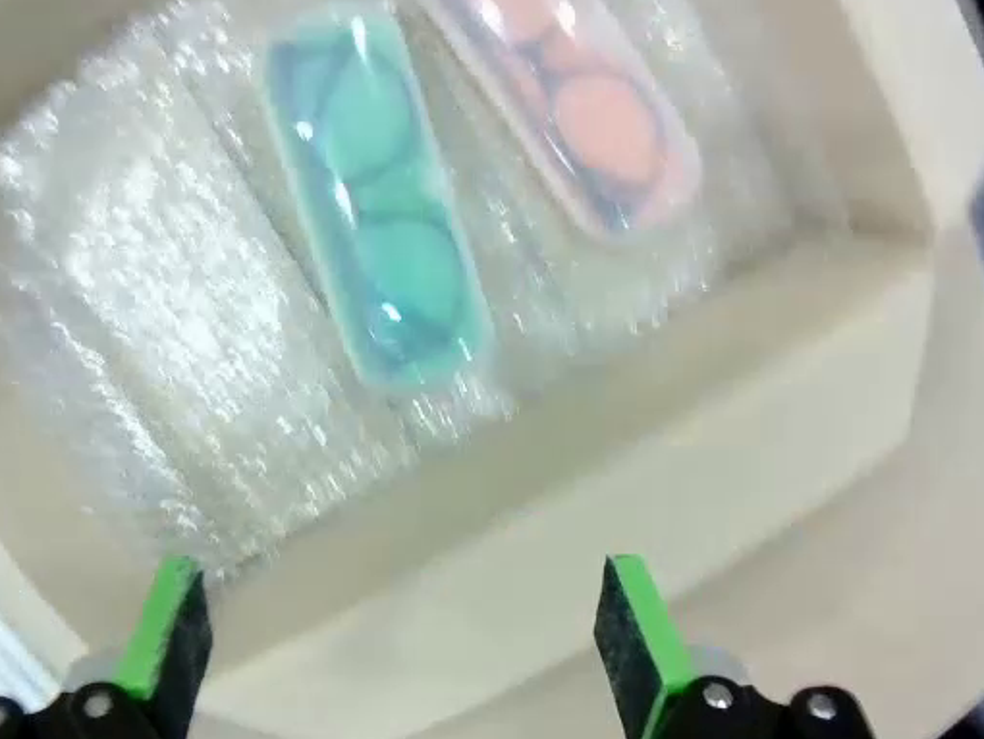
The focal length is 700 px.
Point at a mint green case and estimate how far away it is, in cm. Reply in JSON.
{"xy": [350, 122], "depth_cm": 26.2}
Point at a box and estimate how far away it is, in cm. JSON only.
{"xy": [427, 601], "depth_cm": 24.1}
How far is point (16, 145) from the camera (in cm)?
26.0
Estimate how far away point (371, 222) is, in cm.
26.9
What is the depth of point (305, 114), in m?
0.26
